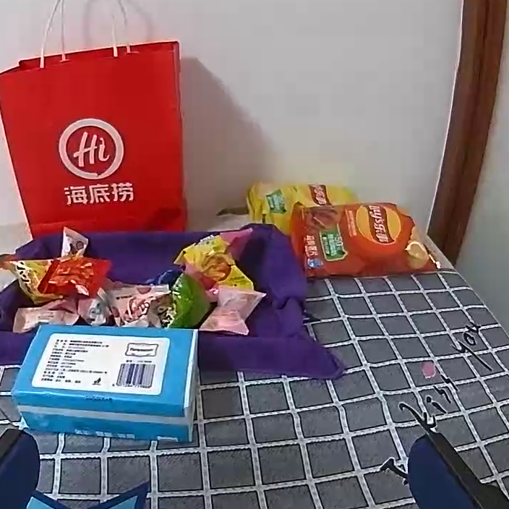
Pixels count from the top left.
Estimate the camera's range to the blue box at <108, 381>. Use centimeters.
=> around 35.6 centimeters
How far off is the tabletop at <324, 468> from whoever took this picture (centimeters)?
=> around 35.5 centimeters
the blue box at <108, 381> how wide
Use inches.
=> around 3.9 inches
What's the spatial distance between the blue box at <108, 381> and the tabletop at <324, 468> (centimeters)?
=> around 19.6 centimeters
